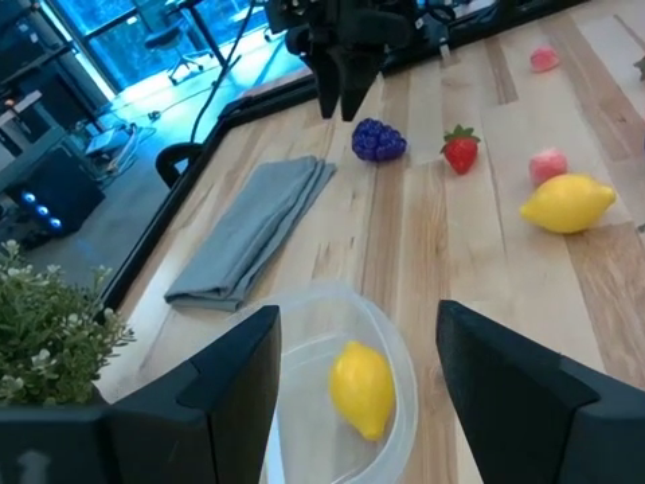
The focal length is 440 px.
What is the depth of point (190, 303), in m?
0.473
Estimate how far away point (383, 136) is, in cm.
50.4
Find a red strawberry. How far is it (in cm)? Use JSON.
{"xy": [460, 149], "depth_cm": 43.4}
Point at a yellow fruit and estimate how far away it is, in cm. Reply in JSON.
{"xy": [360, 374], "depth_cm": 26.9}
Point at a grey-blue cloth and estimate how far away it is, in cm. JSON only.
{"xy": [221, 274], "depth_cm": 44.8}
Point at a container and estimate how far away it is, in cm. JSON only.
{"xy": [319, 451], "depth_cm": 29.2}
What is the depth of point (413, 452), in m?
0.268
